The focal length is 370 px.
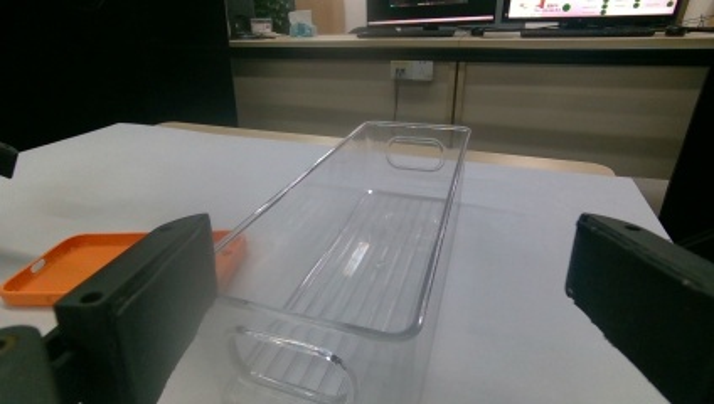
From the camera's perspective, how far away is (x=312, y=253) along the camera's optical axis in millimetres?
270

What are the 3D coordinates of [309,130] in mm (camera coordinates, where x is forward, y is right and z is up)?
(1763, -228, 341)

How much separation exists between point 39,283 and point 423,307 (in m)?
0.286

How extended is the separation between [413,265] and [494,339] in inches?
3.11

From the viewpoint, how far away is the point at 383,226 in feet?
1.045

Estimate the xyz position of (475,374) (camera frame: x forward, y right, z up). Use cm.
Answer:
(18.8, 6.1, -8.9)

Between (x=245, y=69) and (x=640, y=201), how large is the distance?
1.711 metres

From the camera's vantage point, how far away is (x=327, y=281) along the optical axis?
256mm

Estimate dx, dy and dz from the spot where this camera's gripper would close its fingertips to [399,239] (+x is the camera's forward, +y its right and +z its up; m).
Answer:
(0.186, 0.027, -0.025)

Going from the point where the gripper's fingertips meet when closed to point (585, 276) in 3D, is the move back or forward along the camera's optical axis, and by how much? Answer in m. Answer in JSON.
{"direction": "back", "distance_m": 0.026}

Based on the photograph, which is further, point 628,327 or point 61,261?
point 61,261

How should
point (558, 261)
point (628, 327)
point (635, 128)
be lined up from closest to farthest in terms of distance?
point (628, 327)
point (558, 261)
point (635, 128)

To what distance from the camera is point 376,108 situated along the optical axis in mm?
1611

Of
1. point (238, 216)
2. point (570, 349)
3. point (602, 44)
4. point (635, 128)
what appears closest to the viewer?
point (570, 349)

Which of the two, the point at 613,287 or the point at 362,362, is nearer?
the point at 613,287

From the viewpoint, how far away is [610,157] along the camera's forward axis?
4.634 feet

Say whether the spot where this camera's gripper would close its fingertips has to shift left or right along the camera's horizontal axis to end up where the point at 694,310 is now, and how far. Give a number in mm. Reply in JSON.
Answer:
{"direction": "right", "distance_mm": 49}

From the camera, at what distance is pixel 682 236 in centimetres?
114.8

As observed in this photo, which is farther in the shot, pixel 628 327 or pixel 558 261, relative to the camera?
pixel 558 261

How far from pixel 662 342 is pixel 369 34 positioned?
181.7 centimetres

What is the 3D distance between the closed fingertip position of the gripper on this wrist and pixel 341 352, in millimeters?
50

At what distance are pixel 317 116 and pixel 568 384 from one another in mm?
1641

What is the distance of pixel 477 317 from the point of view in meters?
0.223

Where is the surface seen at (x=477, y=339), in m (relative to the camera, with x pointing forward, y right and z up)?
(0.207, 0.069, -0.078)

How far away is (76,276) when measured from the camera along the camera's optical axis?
26.7 centimetres

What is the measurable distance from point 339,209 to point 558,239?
0.587 feet

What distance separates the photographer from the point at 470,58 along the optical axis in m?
1.066
